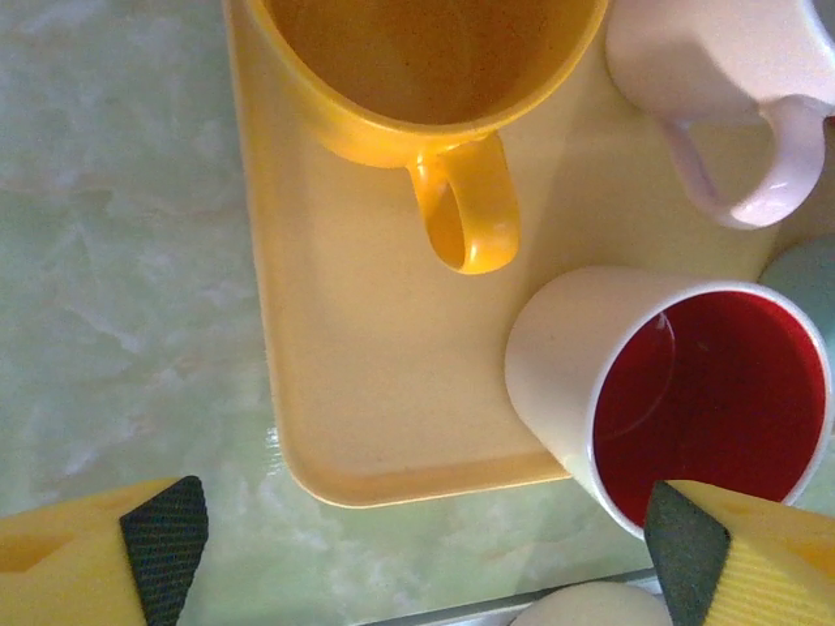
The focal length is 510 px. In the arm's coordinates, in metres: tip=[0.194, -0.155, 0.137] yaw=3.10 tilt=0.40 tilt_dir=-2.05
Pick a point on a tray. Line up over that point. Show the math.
Tray: pixel (386, 342)
Where the gripper would land: (373, 342)
Error right in the picture: about 0.005 m
Error up in the picture: about 0.000 m
Picture right, in the arm's axes = (cos(yaw), sin(yaw)) = (cos(3.10), sin(3.10)) = (-0.999, 0.042)
Picture up, in the arm's axes = (-sin(yaw), cos(yaw)) = (-0.042, -0.999)
Move = error right * picture right + error up * picture up = 0.005 * (-0.999, 0.042) + 0.000 * (-0.042, -0.999) = (-0.005, 0.000) m
Target = tip + move = (0.194, -0.155) + (-0.005, 0.000) = (0.189, -0.155) m
Length of the move = sqrt((-0.005)^2 + 0.000^2) = 0.005 m
Already lined up (within 0.02 m)? 0.005 < 0.02, so yes
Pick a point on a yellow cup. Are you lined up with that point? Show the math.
Yellow cup: pixel (401, 84)
Where the gripper would land: (373, 342)
Error right in the picture: about 0.010 m
Error up in the picture: about 0.101 m
Picture right, in the arm's axes = (cos(yaw), sin(yaw)) = (cos(3.10), sin(3.10)) = (-0.999, 0.042)
Picture up, in the arm's axes = (-sin(yaw), cos(yaw)) = (-0.042, -0.999)
Move = error right * picture right + error up * picture up = 0.010 * (-0.999, 0.042) + 0.101 * (-0.042, -0.999) = (-0.014, -0.100) m
Target = tip + move = (0.194, -0.155) + (-0.014, -0.100) = (0.180, -0.255) m
Length of the move = sqrt((-0.014)^2 + (-0.100)^2) = 0.101 m
Lined up (within 0.02 m)? 0.101 >= 0.02, so no
